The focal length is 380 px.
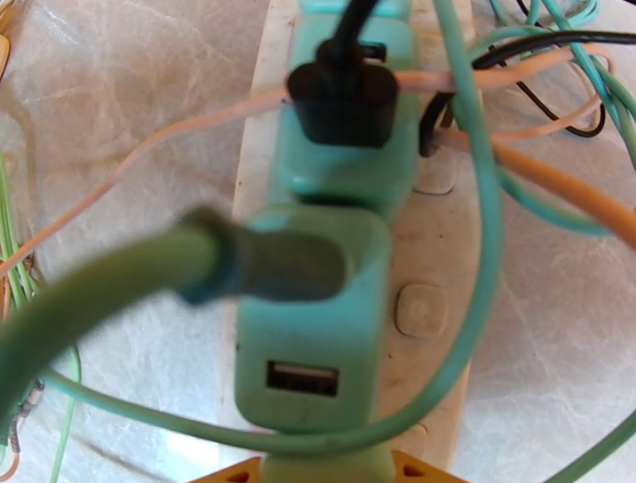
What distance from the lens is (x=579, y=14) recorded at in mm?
132

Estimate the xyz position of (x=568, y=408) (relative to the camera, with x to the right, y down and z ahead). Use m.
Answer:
(0.110, 0.070, 0.122)

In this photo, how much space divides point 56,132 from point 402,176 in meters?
0.19

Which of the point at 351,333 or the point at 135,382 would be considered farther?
the point at 135,382

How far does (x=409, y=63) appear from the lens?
0.07 meters

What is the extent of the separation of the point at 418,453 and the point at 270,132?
10.2 centimetres

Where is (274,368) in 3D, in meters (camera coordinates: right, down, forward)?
(-0.008, 0.022, 0.063)

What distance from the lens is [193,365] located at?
139 mm

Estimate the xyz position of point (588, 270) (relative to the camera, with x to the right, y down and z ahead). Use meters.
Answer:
(0.115, 0.010, 0.127)

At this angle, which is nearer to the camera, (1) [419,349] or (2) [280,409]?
(2) [280,409]

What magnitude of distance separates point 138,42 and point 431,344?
0.639ft

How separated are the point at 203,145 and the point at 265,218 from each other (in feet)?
0.32

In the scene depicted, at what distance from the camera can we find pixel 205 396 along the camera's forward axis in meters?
0.14

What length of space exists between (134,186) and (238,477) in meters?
0.13

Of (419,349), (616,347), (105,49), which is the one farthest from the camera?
(105,49)

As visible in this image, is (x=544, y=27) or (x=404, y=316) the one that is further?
(x=544, y=27)

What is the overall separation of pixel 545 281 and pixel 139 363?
0.17 metres

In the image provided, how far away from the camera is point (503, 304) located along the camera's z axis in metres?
0.13

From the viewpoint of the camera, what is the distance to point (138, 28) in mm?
159

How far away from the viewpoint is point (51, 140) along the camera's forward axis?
159mm

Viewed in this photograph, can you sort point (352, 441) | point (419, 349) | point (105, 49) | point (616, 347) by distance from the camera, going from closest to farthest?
point (352, 441), point (419, 349), point (616, 347), point (105, 49)

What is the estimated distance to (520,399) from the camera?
125 mm

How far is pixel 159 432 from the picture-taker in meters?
0.14
